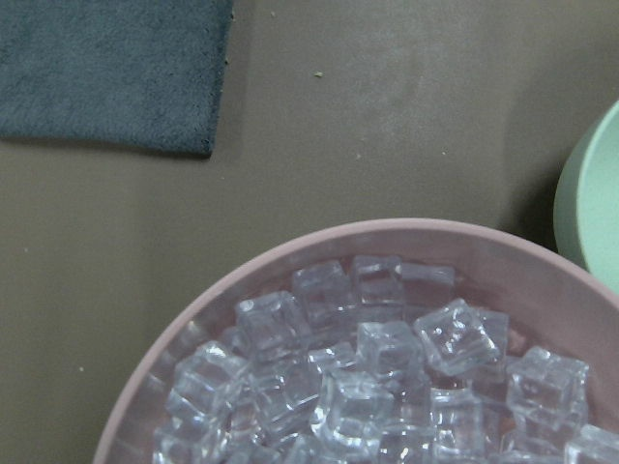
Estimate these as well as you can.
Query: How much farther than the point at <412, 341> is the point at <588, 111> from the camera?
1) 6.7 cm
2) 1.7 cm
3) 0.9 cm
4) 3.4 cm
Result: 1
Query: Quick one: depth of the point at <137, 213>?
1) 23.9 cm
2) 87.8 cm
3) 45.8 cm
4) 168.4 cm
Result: 1
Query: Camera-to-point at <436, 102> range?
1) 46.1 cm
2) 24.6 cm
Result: 2
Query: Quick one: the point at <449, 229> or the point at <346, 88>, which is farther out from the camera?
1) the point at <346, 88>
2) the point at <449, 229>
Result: 1
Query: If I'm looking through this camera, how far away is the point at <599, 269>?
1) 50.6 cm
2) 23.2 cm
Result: 2
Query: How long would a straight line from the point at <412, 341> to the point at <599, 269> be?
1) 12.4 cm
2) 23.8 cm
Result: 1
